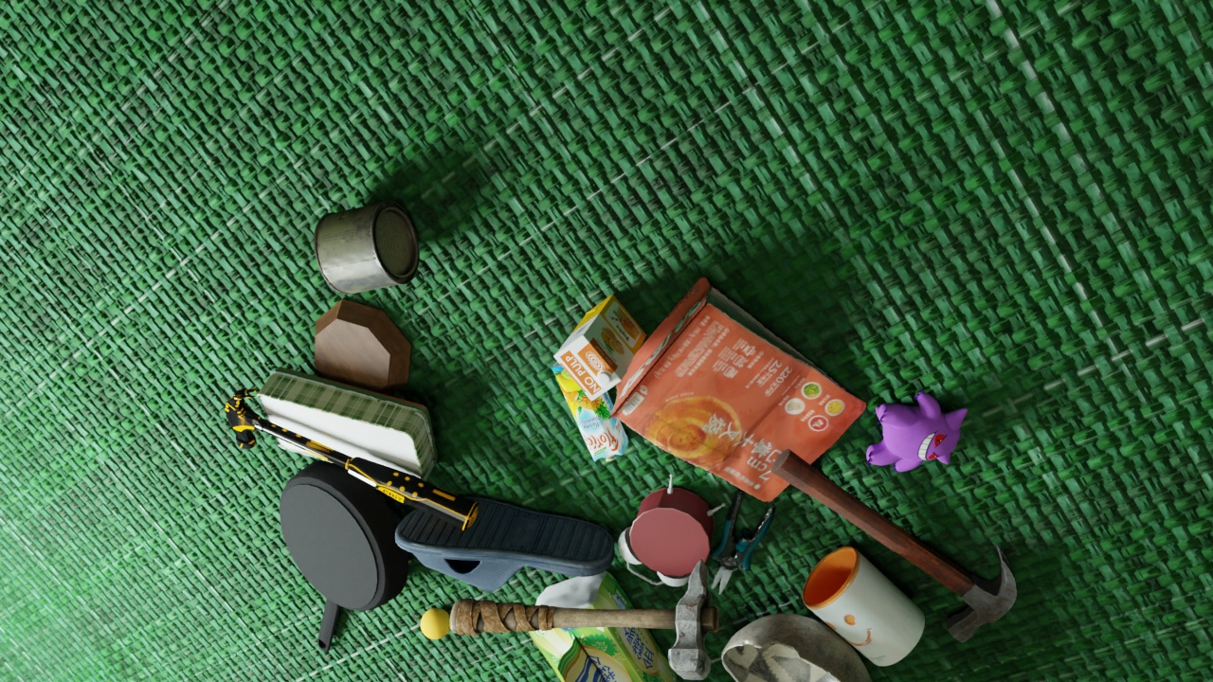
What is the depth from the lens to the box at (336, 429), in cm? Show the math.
Opposite edges: (257, 392), (435, 445)
Real span across the line of sight ≈ 22.2 cm
Span in the image = √((435 − 257)² + (445 − 392)²) = 186 px
Focal length ≈ 870 px
Distance from the camera = focal length × real span ÷ span in the image = 870 × 22.2 ÷ 186 = 103.8 cm
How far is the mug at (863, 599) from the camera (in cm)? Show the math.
Opposite edges: (816, 563), (912, 649)
Real span across the line of sight ≈ 14.1 cm
Span in the image = √((912 − 816)² + (649 − 563)²) = 129 px
Distance from the camera = focal length × real span ÷ span in the image = 870 × 14.1 ÷ 129 = 95.1 cm
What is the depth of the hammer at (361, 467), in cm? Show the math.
Opposite edges: (224, 405), (467, 528)
Real span across the line of sight ≈ 32.0 cm
Span in the image = √((467 − 224)² + (528 − 405)²) = 272 px
Distance from the camera = focal length × real span ÷ span in the image = 870 × 32.0 ÷ 272 = 102.4 cm
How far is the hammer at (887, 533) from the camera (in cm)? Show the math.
Opposite edges: (783, 451), (978, 629)
Real span across the line of sight ≈ 28.1 cm
Span in the image = √((978 − 783)² + (629 − 451)²) = 264 px
Distance from the camera = focal length × real span ÷ span in the image = 870 × 28.1 ÷ 264 = 92.6 cm
